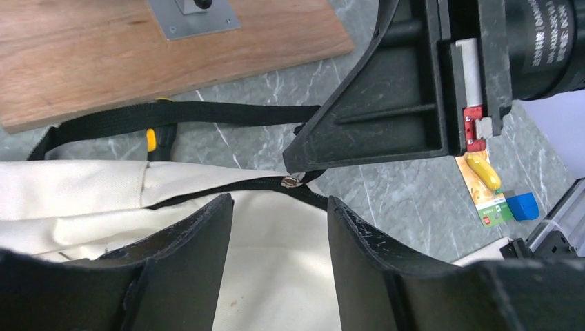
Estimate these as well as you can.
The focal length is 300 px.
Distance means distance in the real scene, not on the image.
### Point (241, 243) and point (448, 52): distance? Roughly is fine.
200 mm

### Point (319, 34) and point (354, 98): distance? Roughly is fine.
334 mm

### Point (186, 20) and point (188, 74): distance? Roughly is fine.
76 mm

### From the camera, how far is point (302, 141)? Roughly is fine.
159 mm

